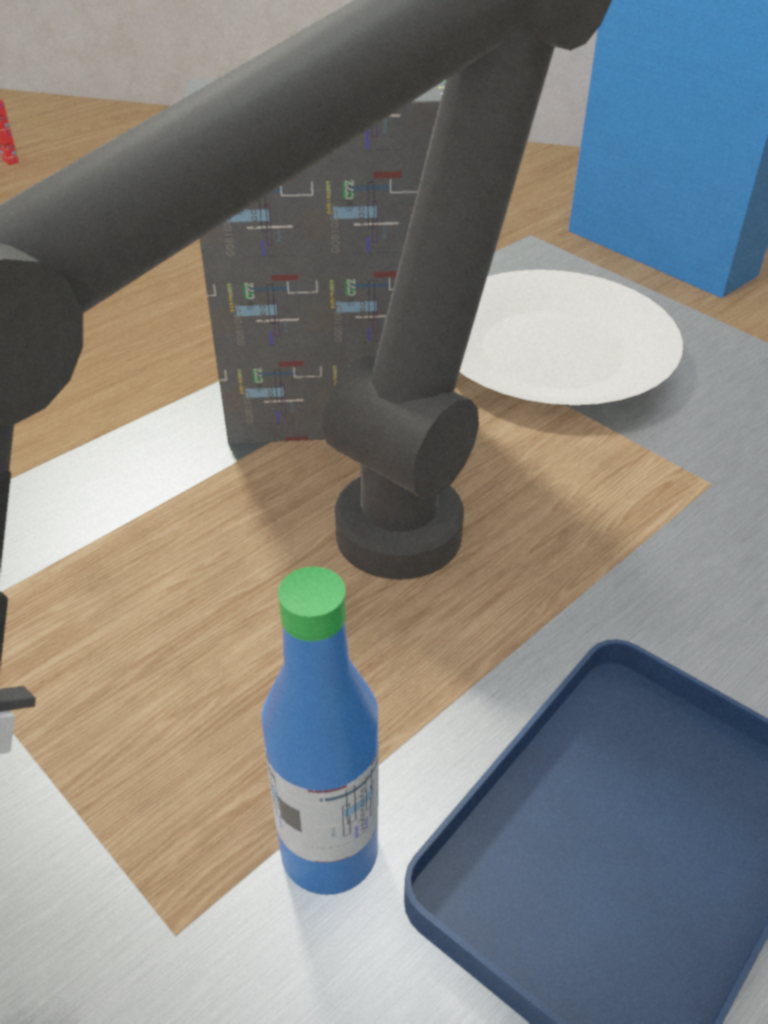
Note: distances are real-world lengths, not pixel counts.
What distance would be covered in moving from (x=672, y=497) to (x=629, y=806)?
1.017 ft

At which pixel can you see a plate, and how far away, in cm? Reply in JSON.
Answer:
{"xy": [569, 339], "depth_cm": 99.2}

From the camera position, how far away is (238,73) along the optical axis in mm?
478

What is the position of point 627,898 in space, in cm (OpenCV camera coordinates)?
(14.2, 22.6, 55.4)

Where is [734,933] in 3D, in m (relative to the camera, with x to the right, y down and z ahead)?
(0.199, 0.240, 0.539)

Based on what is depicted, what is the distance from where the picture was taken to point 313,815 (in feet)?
1.627

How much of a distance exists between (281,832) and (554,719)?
0.211 meters

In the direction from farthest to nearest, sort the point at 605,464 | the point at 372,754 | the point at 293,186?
the point at 605,464 > the point at 293,186 > the point at 372,754

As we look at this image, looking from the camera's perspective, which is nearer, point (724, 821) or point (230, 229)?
point (724, 821)

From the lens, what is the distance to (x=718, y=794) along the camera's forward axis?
0.604 meters

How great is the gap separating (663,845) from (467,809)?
121mm

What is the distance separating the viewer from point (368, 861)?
0.555 metres

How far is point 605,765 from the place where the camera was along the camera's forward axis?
2.030 feet

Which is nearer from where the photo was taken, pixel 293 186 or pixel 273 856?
pixel 273 856

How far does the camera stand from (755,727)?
0.627 meters

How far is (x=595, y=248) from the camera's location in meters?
2.877

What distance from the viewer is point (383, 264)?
75.7 centimetres

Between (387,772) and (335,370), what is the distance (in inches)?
14.14
